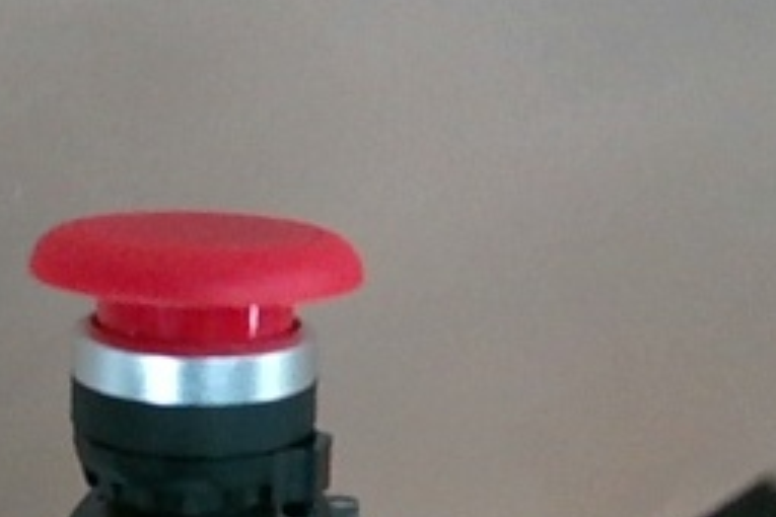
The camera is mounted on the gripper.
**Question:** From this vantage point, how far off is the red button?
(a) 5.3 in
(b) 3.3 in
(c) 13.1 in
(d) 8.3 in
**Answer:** a

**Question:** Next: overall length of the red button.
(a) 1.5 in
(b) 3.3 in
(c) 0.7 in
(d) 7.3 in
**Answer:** a

